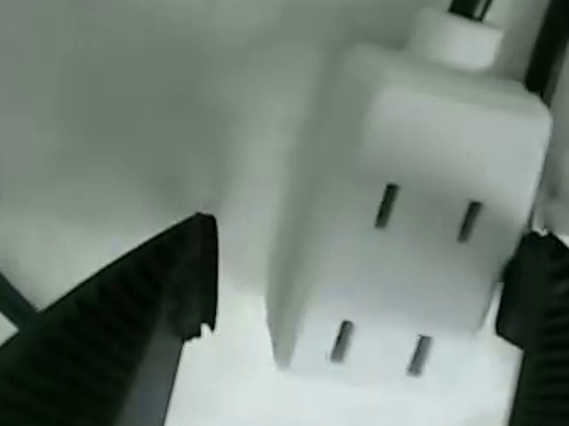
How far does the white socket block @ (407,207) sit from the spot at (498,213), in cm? About 1.4 cm apart.
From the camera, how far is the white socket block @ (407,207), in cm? That's 11.9 cm.
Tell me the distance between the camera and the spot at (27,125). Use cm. Maybe 12.5 cm.
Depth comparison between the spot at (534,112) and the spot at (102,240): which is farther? It's the spot at (102,240).
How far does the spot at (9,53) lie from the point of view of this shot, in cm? It's roughly 12.0 cm from the lens.
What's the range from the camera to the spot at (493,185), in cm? 11.9 cm or so.
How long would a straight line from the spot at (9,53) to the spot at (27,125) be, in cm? 1.3 cm
